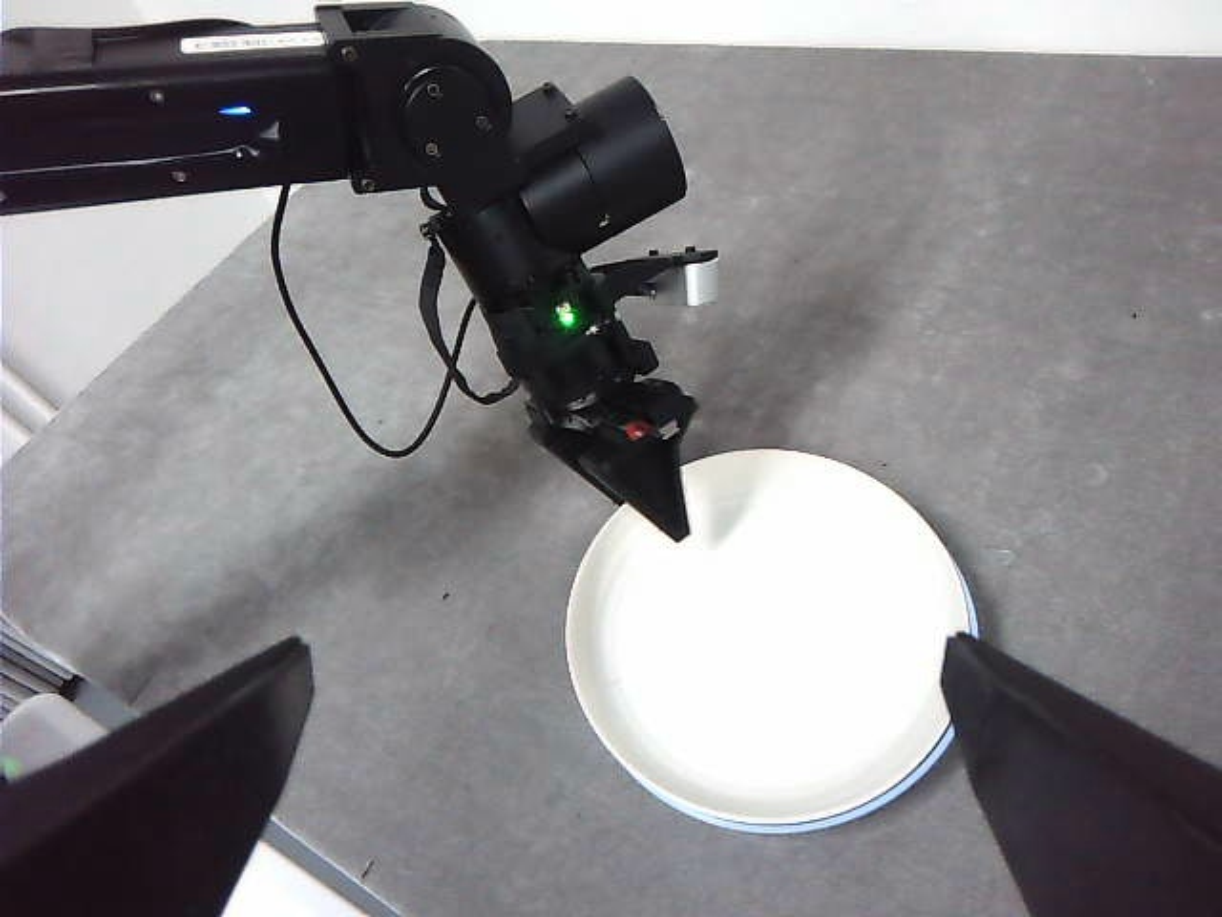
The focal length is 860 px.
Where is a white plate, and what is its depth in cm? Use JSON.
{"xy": [757, 658], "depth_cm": 45.5}
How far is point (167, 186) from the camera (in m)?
0.311
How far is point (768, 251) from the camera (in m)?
0.657
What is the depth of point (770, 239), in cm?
66.5
